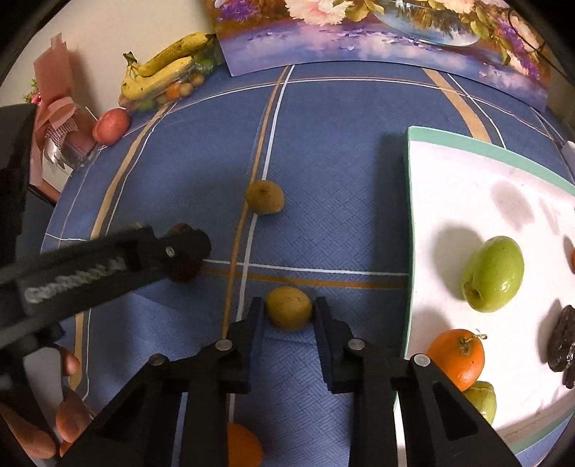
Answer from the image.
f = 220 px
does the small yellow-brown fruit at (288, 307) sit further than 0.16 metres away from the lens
No
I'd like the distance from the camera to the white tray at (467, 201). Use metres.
0.119
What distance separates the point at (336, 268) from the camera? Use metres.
0.130
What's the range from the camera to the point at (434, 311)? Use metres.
0.104
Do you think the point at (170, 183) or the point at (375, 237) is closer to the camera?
point at (375, 237)
